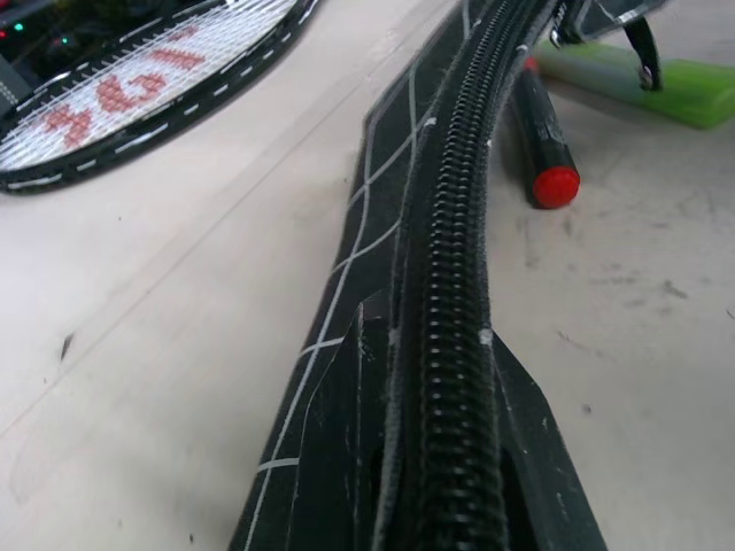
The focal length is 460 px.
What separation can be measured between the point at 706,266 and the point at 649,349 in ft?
0.126

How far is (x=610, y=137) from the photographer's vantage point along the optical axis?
0.199m

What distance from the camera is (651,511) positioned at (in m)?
0.107

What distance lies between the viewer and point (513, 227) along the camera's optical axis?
181 millimetres

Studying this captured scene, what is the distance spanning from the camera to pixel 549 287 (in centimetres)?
15.8

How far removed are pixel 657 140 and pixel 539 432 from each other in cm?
17.8

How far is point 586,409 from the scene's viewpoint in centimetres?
12.7

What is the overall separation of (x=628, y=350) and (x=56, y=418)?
0.214 m

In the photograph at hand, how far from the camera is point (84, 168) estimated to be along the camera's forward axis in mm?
324

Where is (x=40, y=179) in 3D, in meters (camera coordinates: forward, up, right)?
(0.328, 0.072, -0.238)

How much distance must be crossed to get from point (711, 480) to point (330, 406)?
0.101 meters

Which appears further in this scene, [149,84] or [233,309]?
[149,84]

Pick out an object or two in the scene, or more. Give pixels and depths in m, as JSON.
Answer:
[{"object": "light-green highlighter", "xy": [678, 86], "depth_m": 0.194}, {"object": "red marker", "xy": [546, 142], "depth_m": 0.186}]

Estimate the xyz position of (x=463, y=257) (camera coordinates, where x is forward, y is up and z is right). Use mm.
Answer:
(64, 3, 13)

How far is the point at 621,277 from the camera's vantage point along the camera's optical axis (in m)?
0.152

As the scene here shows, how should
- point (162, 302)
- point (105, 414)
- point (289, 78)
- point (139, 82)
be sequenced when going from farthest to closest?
1. point (139, 82)
2. point (289, 78)
3. point (162, 302)
4. point (105, 414)

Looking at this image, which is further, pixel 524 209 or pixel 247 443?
pixel 524 209

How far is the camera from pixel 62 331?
0.728 ft
